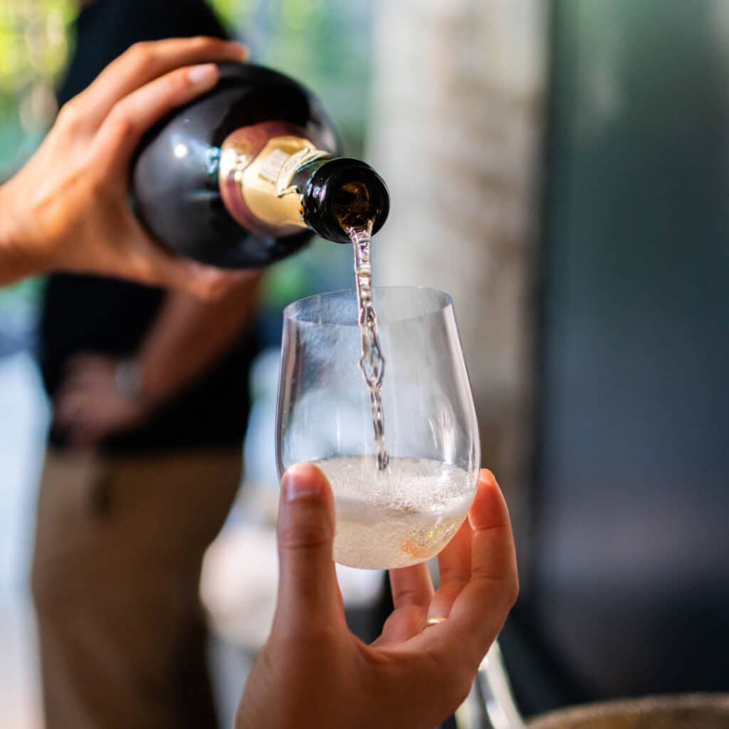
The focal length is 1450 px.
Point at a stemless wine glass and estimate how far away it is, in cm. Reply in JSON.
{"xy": [410, 414], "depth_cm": 61.8}
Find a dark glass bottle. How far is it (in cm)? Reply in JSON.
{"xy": [250, 173], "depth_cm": 71.1}
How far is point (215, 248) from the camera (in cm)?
76.3
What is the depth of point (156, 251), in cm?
79.6
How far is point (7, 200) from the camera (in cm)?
78.0
